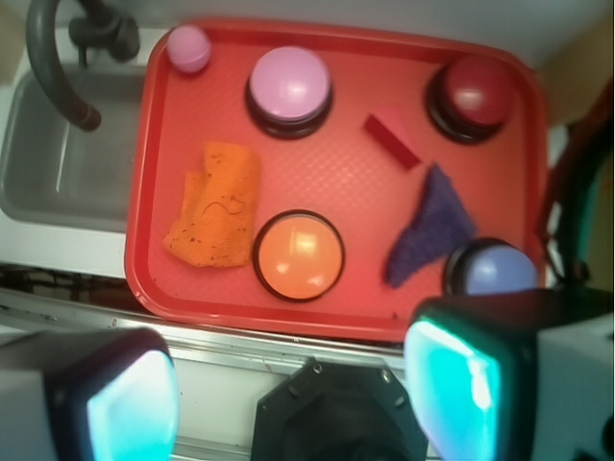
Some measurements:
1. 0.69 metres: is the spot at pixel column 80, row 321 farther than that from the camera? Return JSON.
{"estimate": false}
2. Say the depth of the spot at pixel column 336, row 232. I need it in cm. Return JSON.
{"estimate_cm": 28}
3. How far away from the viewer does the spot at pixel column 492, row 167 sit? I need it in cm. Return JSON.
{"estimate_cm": 31}
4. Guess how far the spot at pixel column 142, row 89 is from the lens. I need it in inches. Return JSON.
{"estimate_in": 12}
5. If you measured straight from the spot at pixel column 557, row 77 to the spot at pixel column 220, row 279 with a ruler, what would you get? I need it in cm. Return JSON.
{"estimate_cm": 39}
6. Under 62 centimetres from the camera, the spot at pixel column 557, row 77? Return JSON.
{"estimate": true}
